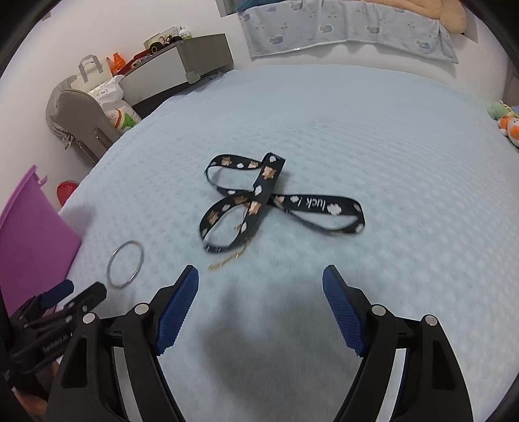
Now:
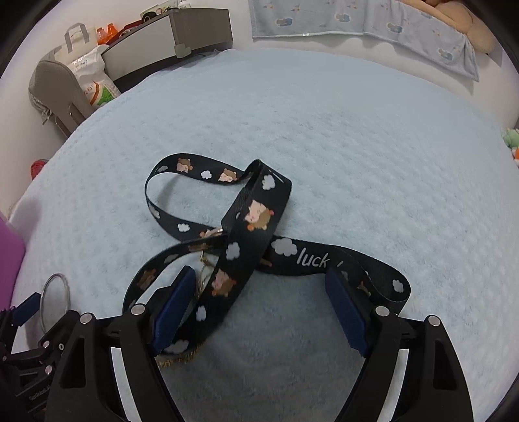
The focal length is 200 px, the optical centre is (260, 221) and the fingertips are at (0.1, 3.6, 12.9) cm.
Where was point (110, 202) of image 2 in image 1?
[172, 190]
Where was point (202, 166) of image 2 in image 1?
[237, 161]
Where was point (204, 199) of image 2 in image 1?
[241, 178]
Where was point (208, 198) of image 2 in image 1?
[243, 177]
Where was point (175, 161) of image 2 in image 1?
[221, 159]
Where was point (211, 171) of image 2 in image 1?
[242, 163]
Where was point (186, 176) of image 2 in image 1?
[227, 167]
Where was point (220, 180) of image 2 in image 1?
[249, 168]
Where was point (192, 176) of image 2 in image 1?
[231, 167]
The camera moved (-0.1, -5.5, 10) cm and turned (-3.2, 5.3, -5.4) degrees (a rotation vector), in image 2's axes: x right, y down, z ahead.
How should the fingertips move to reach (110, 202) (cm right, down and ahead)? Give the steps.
Match in image 1: (172, 190)
Lens distortion: too large to triangulate
Depth by eye ≈ 15.4 cm
Right of the camera ≈ -14.8 cm
Down from the camera ≈ -1.9 cm
Offset = (right, down, depth) - fingertips = (-14.8, -1.9, 15.4) - (0.1, 3.6, 12.9) = (-14.9, -5.5, 2.5) cm
Would closing now pinch that exact spot? no
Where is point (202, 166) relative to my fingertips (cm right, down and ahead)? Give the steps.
Match in image 1: (237, 161)
Lens distortion: small
With the camera's turn undone = (237, 161) rotated by (3.2, -5.3, 5.4) degrees = (224, 145)
Parallax in x = 224 - 202 = 22 px
Pixels from centre = 224 - 260 = -36 px
Depth = (focal length * move right - pixels from centre * move ahead) / parallax = (200 * (-0.1) - (-36) * 10) / 22 = (-20 - (-360)) / 22 = 340 / 22 = 15.5 cm
Right of the camera ≈ -4.8 cm
Down from the camera ≈ -4.6 cm
Offset = (right, down, depth) - fingertips = (-4.8, -4.6, 15.5) - (0.1, 3.6, 12.9) = (-4.9, -8.2, 2.6) cm
Would closing now pinch that exact spot? no
